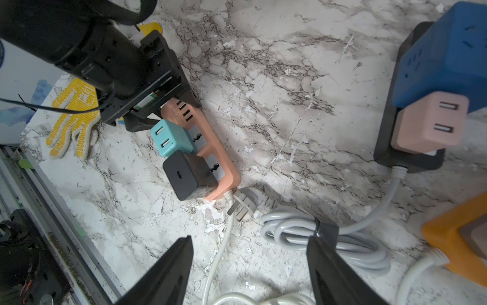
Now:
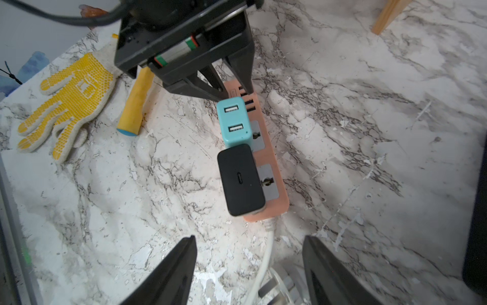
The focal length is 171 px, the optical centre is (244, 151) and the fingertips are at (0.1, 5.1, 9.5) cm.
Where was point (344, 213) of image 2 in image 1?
[294, 139]
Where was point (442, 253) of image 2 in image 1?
[364, 147]
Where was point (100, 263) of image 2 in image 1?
[130, 218]
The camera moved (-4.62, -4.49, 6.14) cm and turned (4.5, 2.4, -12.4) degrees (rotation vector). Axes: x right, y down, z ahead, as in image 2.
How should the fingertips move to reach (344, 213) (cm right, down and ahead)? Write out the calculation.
In image 1: (294, 139)
Lens distortion: small
Corrected for the turn = (294, 139) rotated by (-4.5, -2.4, 12.4) degrees = (286, 163)
Shift in x = 286 - 344 = -58 px
Pixels from centre = 286 - 244 = 42 px
Depth = (focal length × move right - pixels from centre × move ahead) / shift = (171 × (-4.62) - 42 × 6.14) / (-58) = (-790.02 - 257.88) / (-58) = -1047.9 / (-58) = 18.1 cm
Right of the camera ≈ 10.6 cm
Down from the camera ≈ 6.2 cm
From the fingertips = (right, down, depth) - fingertips = (10.6, 6.2, 18.1) - (0.1, 5.1, 9.5) = (10.5, 1.1, 8.6) cm
Is that point where the fingertips would close? no
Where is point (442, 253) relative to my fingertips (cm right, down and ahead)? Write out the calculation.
In image 1: (364, 147)
Lens distortion: small
Corrected for the turn = (364, 147) rotated by (-4.5, -2.4, 12.4) degrees = (351, 185)
Shift in x = 351 - 442 = -91 px
Pixels from centre = 351 - 244 = 107 px
Depth = (focal length × move right - pixels from centre × move ahead) / shift = (171 × (-4.62) - 107 × 6.14) / (-91) = (-790.02 - 656.98) / (-91) = -1447 / (-91) = 15.9 cm
Right of the camera ≈ 18.5 cm
Down from the camera ≈ 8.9 cm
From the fingertips = (right, down, depth) - fingertips = (18.5, 8.9, 15.9) - (0.1, 5.1, 9.5) = (18.4, 3.8, 6.4) cm
Is that point where the fingertips would close? no
